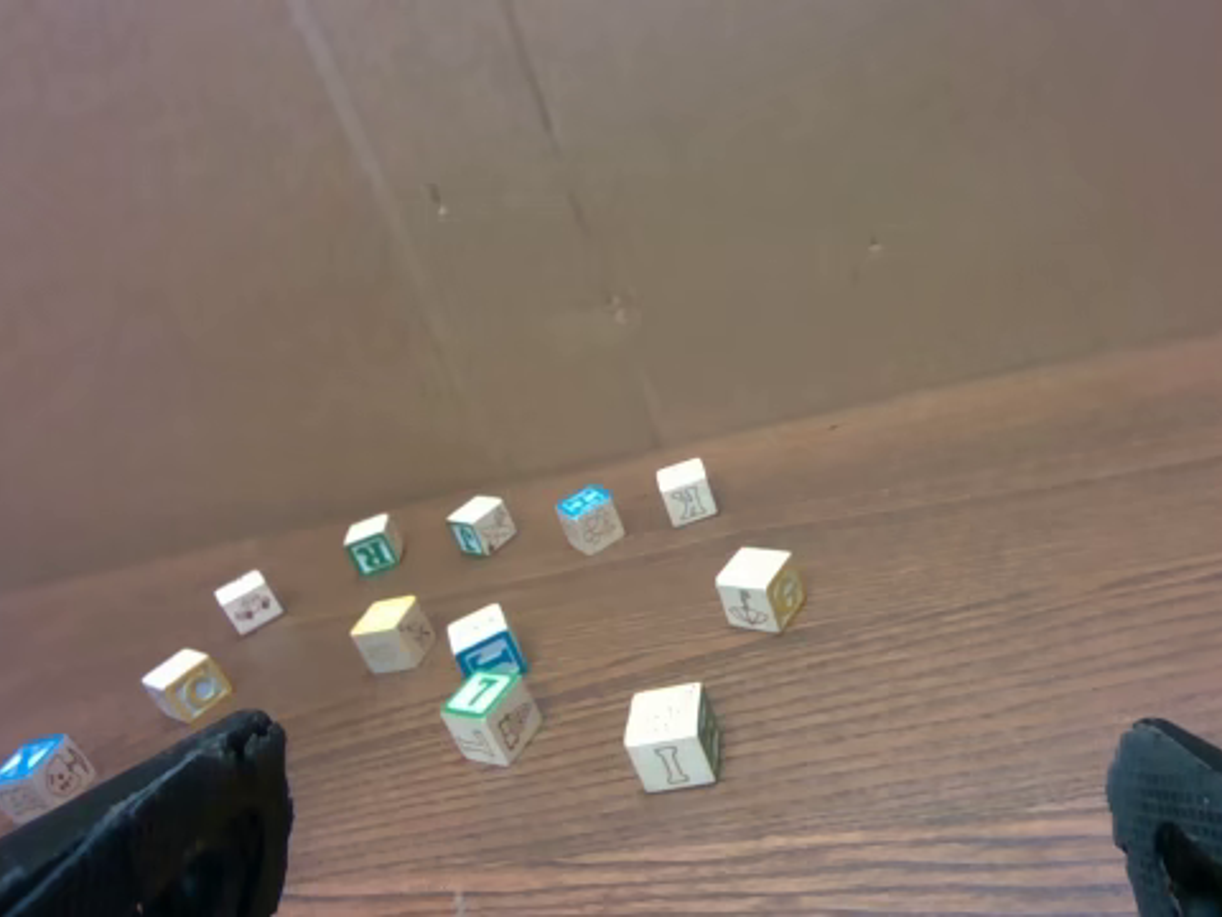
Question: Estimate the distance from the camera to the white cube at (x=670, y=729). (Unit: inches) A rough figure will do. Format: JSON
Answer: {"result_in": 13}

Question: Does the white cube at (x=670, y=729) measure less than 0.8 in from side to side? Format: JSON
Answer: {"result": false}

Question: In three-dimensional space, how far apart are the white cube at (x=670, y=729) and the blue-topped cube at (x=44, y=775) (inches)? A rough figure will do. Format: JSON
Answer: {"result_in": 14}

